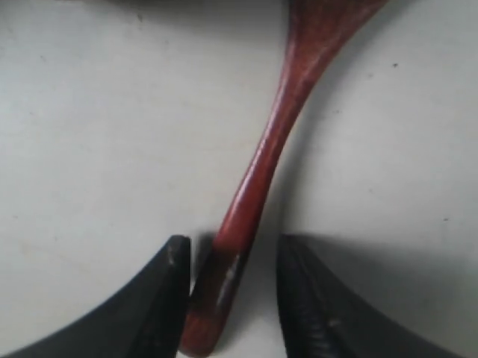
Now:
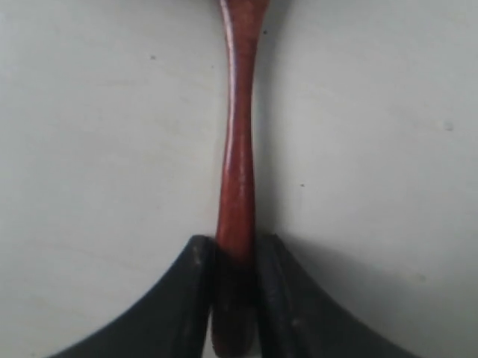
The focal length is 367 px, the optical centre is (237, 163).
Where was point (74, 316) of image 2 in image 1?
[251, 347]
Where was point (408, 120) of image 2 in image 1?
out of view
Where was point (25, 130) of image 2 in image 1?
[189, 197]
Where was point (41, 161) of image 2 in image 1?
[206, 222]
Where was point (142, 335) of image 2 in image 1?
on the gripper
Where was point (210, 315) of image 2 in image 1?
on the gripper
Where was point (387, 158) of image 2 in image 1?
out of view
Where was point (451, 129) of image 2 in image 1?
out of view
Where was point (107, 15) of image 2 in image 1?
[244, 81]
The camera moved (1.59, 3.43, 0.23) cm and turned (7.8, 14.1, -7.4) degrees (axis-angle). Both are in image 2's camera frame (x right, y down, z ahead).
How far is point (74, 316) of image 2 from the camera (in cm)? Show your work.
Same point in image 1: (251, 347)
Lens distortion: small
Without the rotation = (251, 347) rotated by (-7.8, -14.1, 7.4) degrees = (126, 416)
Shift in y = 416 - 316 = 100 px
Pixels from centre = 416 - 163 = 253 px
Depth = (focal length × move down - pixels from centre × move ahead) / shift = (367 × 3.43 - 253 × 0.23) / 100 = (1258.81 - 58.19) / 100 = 1200.62 / 100 = 12.0 cm
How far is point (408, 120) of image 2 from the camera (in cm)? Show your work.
Same point in image 1: out of view, so can't triangulate
Depth ≈ 13.2 cm
